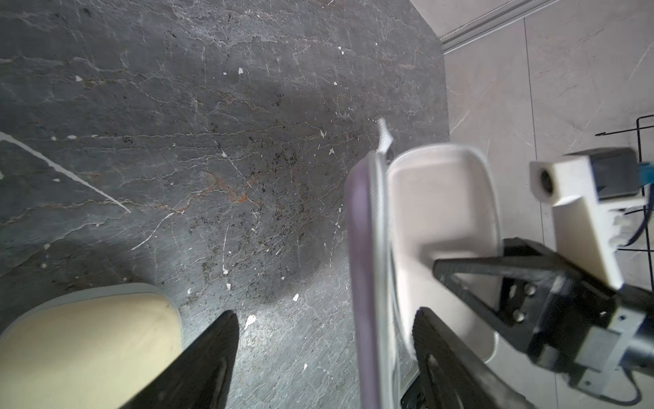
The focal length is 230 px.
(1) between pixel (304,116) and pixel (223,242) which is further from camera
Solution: Pixel (304,116)
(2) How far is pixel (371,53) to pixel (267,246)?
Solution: Roughly 34.3 centimeters
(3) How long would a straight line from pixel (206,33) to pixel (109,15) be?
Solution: Roughly 6.4 centimeters
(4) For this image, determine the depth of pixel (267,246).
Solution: Roughly 22.6 centimeters
